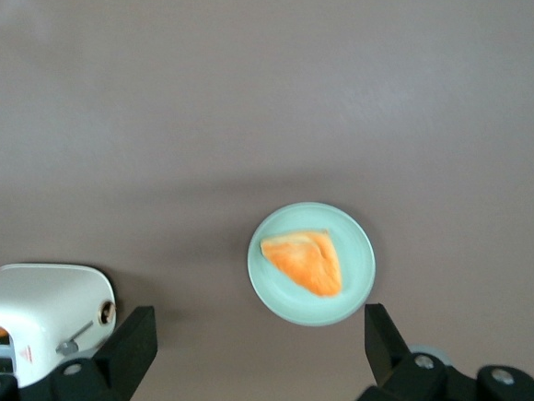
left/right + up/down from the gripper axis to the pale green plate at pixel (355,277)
right 11.9cm / down 15.3cm
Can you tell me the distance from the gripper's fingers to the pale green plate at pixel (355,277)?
44.1cm
